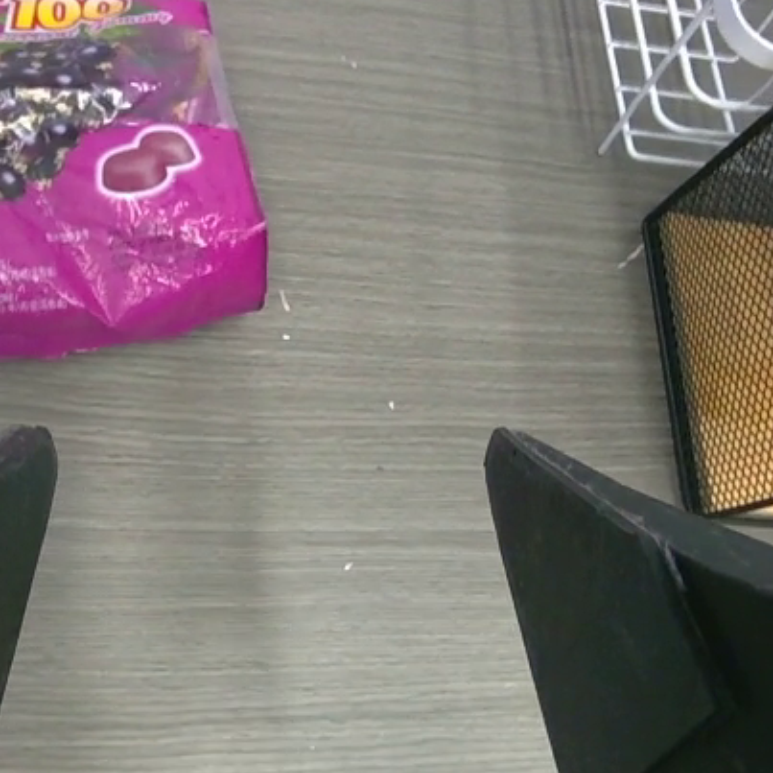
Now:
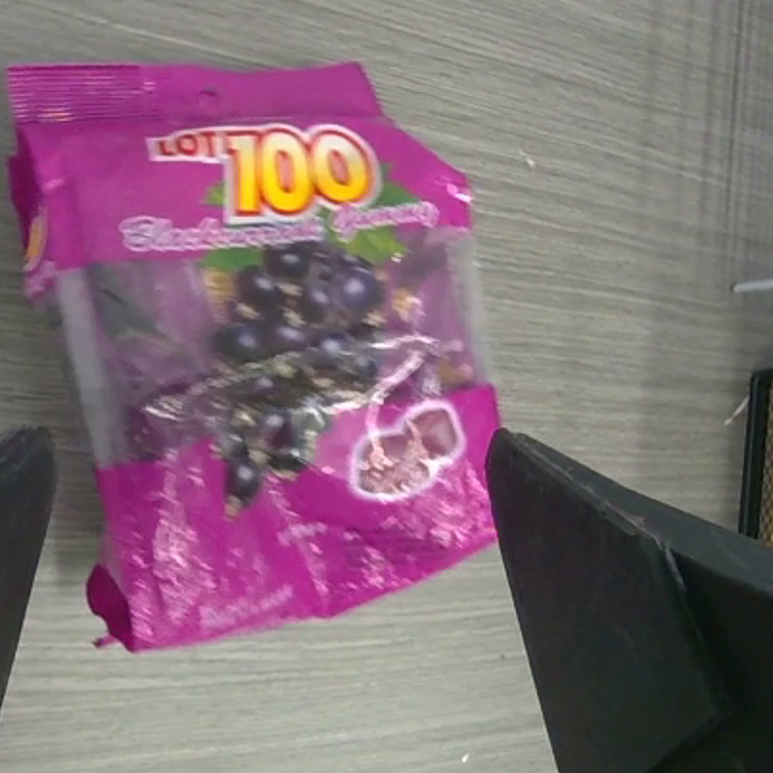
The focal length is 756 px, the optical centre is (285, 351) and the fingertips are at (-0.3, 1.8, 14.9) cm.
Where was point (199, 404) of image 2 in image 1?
out of view
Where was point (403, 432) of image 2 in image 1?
[140, 147]
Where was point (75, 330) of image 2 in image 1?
out of view
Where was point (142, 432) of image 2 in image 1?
out of view
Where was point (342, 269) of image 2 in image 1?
[83, 44]
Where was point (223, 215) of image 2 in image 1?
[3, 28]
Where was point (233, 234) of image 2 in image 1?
[7, 37]
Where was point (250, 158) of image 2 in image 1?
[32, 4]
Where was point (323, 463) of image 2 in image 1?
[73, 171]
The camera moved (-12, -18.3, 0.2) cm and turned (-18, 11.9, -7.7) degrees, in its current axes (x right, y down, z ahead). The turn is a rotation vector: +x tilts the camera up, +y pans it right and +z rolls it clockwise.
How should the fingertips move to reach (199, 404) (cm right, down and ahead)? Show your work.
Match in image 1: out of view, so can't triangulate
Depth ≈ 19.0 cm
Right of the camera = (x − centre x) × depth ÷ focal length = (199 − 285) × 19.0 ÷ 756 = -2.2 cm
Down from the camera = (y − centre y) × depth ÷ focal length = (404 − 351) × 19.0 ÷ 756 = 1.3 cm
From the fingertips = (right, down, depth) − fingertips = (-2.2, 1.3, 19.0) − (-0.3, 1.8, 14.9) = (-1.9, -0.5, 4.1) cm
Between the fingers? no
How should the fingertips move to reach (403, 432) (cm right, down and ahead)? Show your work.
Match in image 1: (140, 147)
Lens distortion: small
Corrected for the turn = (140, 147) rotated by (18, -11.9, 7.7) degrees = (-17, -203)
Disparity in y = -203 − 432 = -635 px
Pixels from centre = -203 − 351 = -554 px
Depth = (focal length × move down − pixels from centre × move ahead) ÷ disparity = (756 × (-18.3) − (-554) × 0.2) ÷ (-635) = (-13834.8 − (-110.8)) ÷ (-635) = -13724 ÷ (-635) = 21.6 cm
Right of the camera = (x − centre x) × depth ÷ focal length = (403 − 285) × 21.6 ÷ 756 = 3.4 cm
Down from the camera = (y − centre y) × depth ÷ focal length = (432 − 351) × 21.6 ÷ 756 = 2.3 cm
From the fingertips = (right, down, depth) − fingertips = (3.4, 2.3, 21.6) − (-0.3, 1.8, 14.9) = (3.7, 0.5, 6.7) cm
Between the fingers? no
